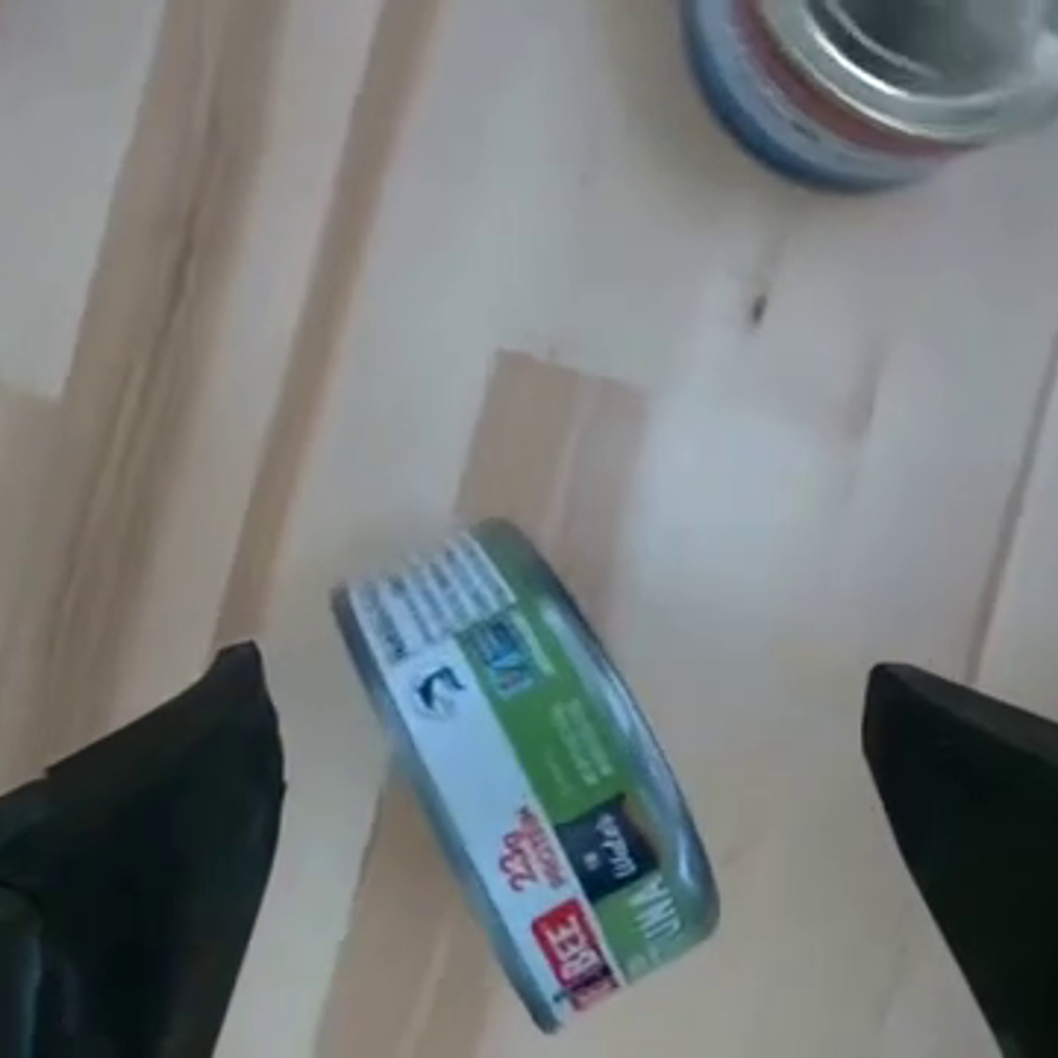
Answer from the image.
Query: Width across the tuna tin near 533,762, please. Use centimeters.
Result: 3.4
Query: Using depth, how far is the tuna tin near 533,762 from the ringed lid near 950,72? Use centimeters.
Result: 15.4
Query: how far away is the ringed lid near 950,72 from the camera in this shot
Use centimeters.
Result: 18.2
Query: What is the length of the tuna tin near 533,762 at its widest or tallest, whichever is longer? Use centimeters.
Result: 7.3
